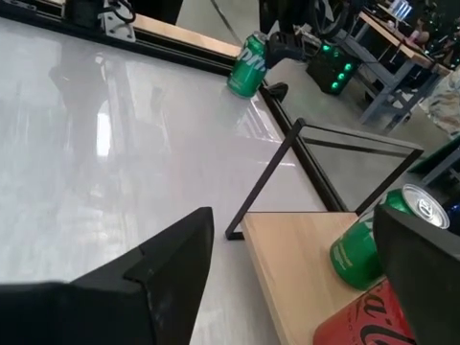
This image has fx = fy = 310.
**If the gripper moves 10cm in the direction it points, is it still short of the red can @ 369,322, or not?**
nope

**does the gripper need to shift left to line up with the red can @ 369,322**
nope

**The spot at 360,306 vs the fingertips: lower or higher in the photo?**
lower

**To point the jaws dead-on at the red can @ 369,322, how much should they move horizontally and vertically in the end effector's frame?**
6.8cm to the right and 12.5cm down

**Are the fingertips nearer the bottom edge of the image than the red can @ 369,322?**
nope

